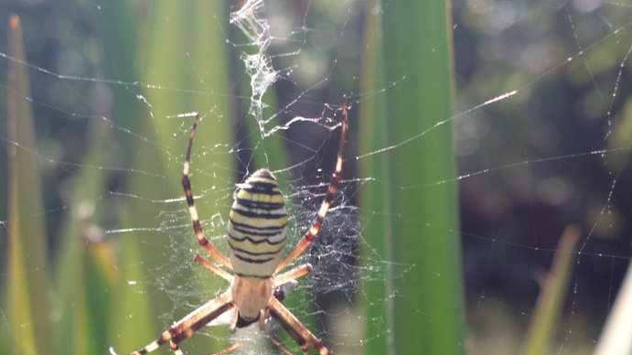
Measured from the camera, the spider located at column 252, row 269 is 10.4 cm away.
